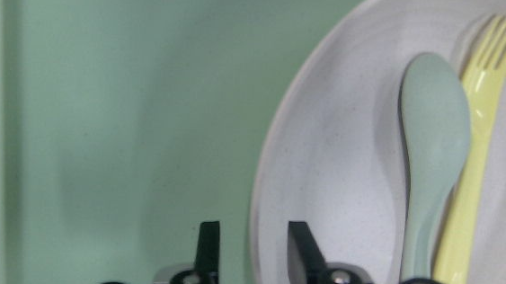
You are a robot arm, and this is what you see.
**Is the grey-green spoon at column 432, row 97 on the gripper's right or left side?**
Right for the grey-green spoon at column 432, row 97.

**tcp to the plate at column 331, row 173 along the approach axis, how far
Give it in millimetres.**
It's 38 mm.

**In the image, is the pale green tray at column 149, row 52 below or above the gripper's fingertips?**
In the image, the pale green tray at column 149, row 52 is above the gripper's fingertips.

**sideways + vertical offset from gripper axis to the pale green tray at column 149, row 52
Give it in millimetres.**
You'd move 41 mm to the left and 73 mm up.

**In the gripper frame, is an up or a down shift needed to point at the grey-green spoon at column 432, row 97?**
Move the gripper up.

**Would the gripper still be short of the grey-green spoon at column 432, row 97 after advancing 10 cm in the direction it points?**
no

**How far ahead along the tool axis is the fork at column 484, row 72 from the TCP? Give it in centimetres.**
5.7 cm from the fingertips.

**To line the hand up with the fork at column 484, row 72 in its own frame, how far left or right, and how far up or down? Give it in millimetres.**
The sideways and vertical offset from the gripper's axis to the fork at column 484, row 72 is 111 mm to the right and 65 mm up.

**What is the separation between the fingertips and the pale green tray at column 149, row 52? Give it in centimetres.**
About 8.5 cm.

